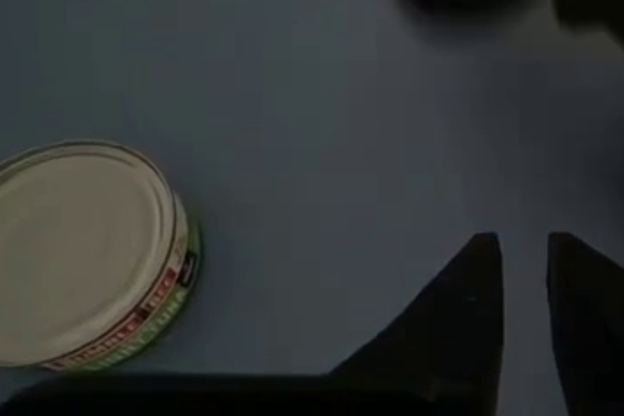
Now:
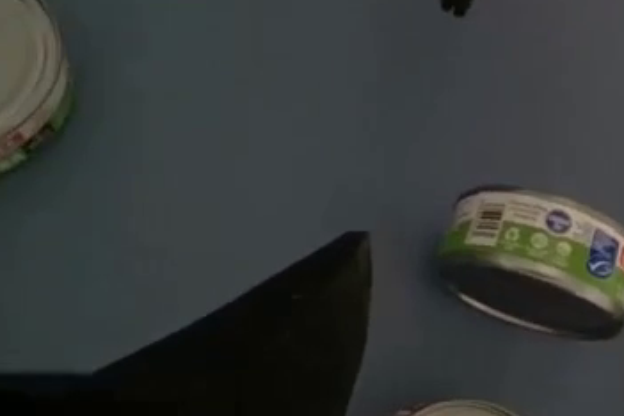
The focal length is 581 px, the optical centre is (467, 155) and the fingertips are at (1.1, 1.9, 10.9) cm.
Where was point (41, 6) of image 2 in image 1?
[131, 157]
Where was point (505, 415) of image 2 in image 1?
out of view
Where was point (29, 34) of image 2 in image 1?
[136, 184]
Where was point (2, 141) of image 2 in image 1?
[159, 282]
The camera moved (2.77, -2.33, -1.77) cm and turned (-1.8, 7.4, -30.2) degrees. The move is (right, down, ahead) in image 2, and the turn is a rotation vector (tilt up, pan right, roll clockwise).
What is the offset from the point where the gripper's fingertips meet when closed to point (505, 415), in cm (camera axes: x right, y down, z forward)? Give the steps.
Match in image 1: out of view, so can't triangulate
Depth: about 23.5 cm
Right of the camera = (x - centre x) * depth / focal length = (505 - 467) * 23.5 / 581 = 1.5 cm
Down from the camera = (y - centre y) * depth / focal length = (415 - 155) * 23.5 / 581 = 10.5 cm
From the fingertips = (right, down, depth) - fingertips = (1.5, 10.5, 23.5) - (1.1, 1.9, 10.9) = (0.4, 8.6, 12.6) cm
Would the fingertips close on that exact spot? no
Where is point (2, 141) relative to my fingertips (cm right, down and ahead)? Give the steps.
Match in image 1: (159, 282)
Lens distortion: small
Corrected for the turn = (159, 282) rotated by (1.8, -7.4, 30.2) degrees = (39, 67)
Parallax in y = 67 - 141 = -74 px
Pixels from centre = 67 - 155 = -88 px
Depth = (focal length * move down - pixels from centre * move ahead) / parallax = (581 * (-2.33) - (-88) * (-1.77)) / (-74) = (-1353.73 - 155.76) / (-74) = -1509.49 / (-74) = 20.4 cm
Right of the camera: about -16.6 cm
Down from the camera: about -0.5 cm
From the fingertips = (right, down, depth) - fingertips = (-16.6, -0.5, 20.4) - (1.1, 1.9, 10.9) = (-17.7, -2.4, 9.5) cm
Would the fingertips close on that exact spot? no
